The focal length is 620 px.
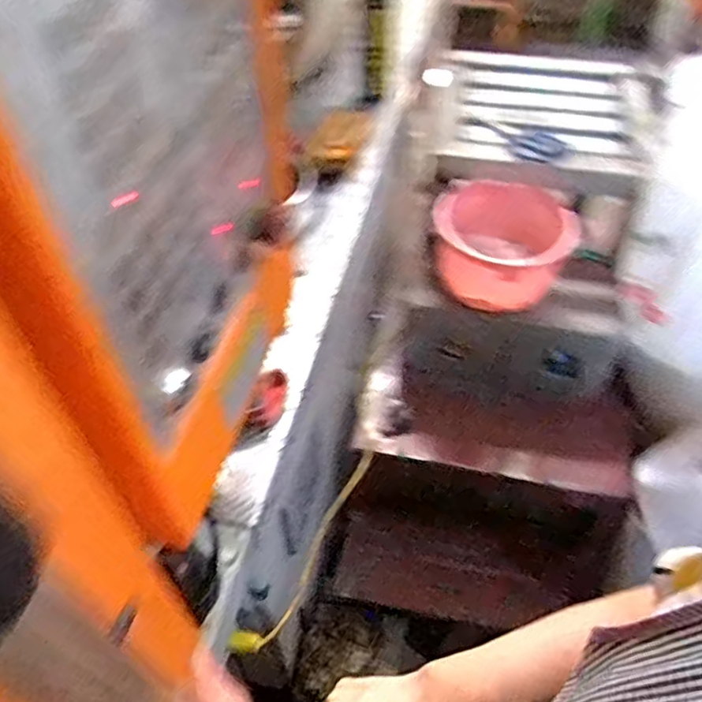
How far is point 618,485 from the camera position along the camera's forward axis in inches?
40.13

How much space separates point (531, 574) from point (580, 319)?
1.588 ft

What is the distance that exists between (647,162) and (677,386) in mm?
388

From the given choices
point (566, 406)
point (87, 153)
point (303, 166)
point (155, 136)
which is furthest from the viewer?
point (566, 406)

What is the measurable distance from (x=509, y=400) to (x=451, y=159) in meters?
0.46

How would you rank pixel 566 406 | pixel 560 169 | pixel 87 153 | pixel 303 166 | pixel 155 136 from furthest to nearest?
pixel 566 406
pixel 560 169
pixel 303 166
pixel 155 136
pixel 87 153

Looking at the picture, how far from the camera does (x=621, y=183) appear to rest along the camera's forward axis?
101.6 centimetres

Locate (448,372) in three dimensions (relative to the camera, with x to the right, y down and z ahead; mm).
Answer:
(185, 41, 1177)

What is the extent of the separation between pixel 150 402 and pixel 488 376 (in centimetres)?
87.8

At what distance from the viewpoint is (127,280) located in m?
0.33

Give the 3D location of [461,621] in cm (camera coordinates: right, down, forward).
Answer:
(20.0, 48.6, 111.6)

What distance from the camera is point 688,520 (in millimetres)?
861

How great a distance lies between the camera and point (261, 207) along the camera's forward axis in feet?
1.68

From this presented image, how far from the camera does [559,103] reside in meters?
1.18

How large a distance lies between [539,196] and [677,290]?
27.5 centimetres

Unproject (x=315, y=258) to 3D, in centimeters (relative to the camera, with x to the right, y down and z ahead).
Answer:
(-5.2, -13.6, 91.0)

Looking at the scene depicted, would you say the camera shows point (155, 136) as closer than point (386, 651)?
Yes

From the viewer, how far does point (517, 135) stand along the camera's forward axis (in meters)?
1.09

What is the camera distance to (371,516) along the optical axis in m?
1.19

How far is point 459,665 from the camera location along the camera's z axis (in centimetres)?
48.4

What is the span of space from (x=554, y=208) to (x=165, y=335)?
0.88m

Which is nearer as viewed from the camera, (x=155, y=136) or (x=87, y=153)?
(x=87, y=153)

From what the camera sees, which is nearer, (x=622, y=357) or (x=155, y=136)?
(x=155, y=136)
